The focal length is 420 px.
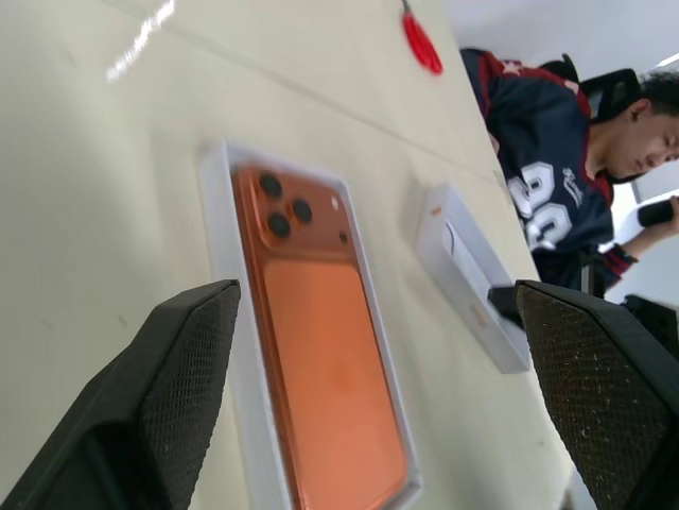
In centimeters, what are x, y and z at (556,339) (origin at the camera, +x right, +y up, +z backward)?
(4.4, -1.7, -8.5)

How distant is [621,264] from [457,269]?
2.848 ft

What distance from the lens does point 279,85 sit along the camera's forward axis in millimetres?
277

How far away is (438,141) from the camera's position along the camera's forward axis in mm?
504

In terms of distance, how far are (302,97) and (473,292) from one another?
0.217 m

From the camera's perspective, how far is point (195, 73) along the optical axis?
21.9 centimetres

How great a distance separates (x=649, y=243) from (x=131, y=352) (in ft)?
3.837

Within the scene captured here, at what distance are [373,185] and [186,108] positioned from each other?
16.7 cm

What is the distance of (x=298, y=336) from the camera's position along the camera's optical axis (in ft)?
0.623

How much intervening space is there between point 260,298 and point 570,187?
1.038 m

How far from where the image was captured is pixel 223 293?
9.5 centimetres

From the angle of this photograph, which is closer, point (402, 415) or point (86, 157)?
point (86, 157)

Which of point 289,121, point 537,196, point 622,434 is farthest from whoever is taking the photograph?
point 537,196

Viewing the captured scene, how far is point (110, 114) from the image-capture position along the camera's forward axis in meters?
0.172

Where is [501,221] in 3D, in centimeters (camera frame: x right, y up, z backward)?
(24.1, 5.2, -62.3)

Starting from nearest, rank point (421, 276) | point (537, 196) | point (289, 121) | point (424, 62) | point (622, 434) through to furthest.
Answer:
point (622, 434) < point (289, 121) < point (421, 276) < point (424, 62) < point (537, 196)

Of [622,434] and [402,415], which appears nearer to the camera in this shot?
[622,434]

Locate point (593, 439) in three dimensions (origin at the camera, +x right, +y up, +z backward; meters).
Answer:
(0.044, -0.032, -0.072)

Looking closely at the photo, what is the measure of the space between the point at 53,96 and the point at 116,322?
89 millimetres

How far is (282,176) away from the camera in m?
0.216

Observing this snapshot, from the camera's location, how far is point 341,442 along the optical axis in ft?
0.621

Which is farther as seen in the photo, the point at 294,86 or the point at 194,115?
the point at 294,86

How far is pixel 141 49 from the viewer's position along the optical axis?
196 mm
